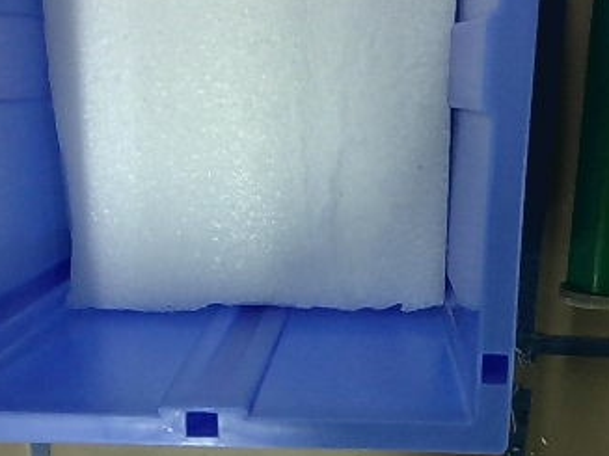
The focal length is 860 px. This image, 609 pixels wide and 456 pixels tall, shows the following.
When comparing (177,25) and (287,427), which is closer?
(287,427)

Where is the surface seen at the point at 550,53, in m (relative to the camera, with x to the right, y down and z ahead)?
(0.109, -0.077, 0.384)

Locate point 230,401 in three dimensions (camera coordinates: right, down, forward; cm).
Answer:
(-2.5, 5.8, 28.7)

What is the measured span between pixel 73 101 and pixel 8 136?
0.039m

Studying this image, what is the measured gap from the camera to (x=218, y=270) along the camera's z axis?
37.8 cm

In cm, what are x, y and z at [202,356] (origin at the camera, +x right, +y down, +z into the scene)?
(-3.9, 5.0, 33.2)

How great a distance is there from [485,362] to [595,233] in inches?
3.42

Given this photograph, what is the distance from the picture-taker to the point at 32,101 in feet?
1.185

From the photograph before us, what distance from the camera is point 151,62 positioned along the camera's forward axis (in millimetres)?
365

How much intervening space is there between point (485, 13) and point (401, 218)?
0.117m

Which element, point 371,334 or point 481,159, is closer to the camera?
point 481,159

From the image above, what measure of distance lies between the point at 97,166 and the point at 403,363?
0.504ft

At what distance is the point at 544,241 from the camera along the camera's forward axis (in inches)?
15.69

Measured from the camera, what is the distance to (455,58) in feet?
1.109

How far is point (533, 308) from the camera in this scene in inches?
15.93

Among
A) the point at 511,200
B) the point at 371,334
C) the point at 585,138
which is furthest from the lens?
the point at 371,334

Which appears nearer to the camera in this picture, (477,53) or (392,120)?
(477,53)

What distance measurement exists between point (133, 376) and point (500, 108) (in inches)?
6.33

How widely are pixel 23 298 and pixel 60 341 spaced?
0.074ft

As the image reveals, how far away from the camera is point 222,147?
36.8 centimetres

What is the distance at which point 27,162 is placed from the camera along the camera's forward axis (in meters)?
0.355

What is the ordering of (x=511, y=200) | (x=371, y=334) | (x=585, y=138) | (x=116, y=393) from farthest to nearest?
(x=371, y=334), (x=585, y=138), (x=116, y=393), (x=511, y=200)

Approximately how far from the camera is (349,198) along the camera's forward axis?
36.9 cm
